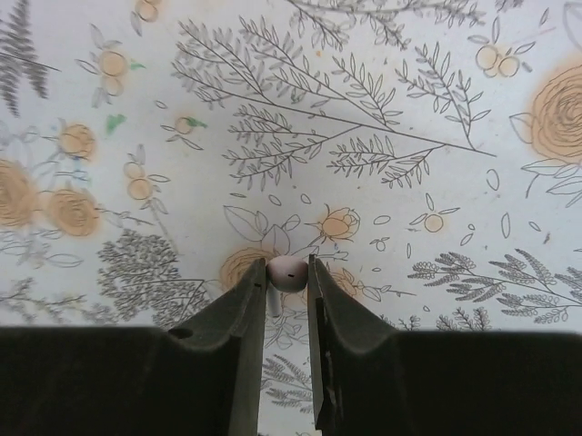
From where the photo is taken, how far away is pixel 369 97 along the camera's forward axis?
0.532ft

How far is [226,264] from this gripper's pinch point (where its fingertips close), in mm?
57

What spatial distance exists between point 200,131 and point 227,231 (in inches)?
2.06

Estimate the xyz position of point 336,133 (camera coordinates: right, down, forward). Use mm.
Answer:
(21, -41, 168)

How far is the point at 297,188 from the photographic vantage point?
0.585 ft

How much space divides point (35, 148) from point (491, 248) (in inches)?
9.45

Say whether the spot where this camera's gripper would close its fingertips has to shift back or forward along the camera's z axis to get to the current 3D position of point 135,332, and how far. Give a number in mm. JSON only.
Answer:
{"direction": "back", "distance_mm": 115}

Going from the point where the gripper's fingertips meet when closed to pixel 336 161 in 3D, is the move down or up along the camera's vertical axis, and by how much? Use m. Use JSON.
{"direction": "up", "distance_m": 0.048}

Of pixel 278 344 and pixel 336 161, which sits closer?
pixel 336 161

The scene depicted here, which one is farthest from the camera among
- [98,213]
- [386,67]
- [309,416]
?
[98,213]

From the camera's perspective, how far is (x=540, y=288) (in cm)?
18.3

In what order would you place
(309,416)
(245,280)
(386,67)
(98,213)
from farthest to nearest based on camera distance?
(98,213), (386,67), (245,280), (309,416)

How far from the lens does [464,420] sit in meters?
0.03

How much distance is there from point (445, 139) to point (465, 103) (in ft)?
0.06

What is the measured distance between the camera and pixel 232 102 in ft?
0.55

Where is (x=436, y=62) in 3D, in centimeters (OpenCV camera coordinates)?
(6.3, -7.0, 15.5)

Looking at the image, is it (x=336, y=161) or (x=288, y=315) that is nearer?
(x=336, y=161)

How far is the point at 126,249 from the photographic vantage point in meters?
0.20

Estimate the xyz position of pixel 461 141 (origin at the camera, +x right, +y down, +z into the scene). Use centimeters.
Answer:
(7.9, -3.7, 16.4)

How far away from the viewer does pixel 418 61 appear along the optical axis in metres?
0.16

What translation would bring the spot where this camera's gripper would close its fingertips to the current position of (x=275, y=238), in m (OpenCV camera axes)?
(-0.007, -0.011, 0.038)

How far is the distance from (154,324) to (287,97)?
0.15 m

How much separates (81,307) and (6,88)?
12.4cm

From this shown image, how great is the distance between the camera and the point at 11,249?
204 mm

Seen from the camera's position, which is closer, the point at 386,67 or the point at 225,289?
the point at 386,67

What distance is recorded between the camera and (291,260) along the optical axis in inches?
5.70
